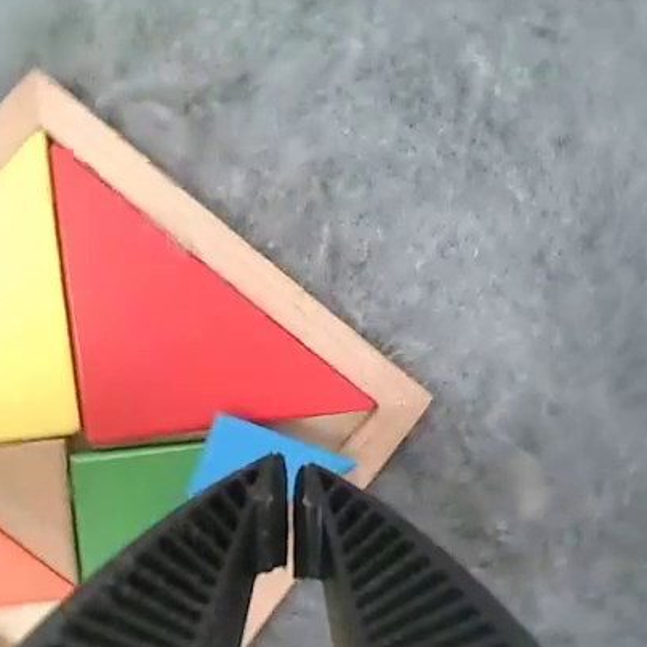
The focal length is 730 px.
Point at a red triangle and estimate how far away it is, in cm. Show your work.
Location: (175, 349)
Edge pixels: (85, 431), (215, 272)
Span in pixels = √((215 - 85)² + (431 - 272)²) = 205 px
Physical span ≈ 4.8 cm
Distance = focal length · physical span / span in pixels = 730 · 4.8 / 205 = 17.1 cm
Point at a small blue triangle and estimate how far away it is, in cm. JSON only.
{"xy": [236, 442], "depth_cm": 17.2}
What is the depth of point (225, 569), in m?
0.102
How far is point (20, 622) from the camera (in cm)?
17.8
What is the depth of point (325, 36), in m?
0.190
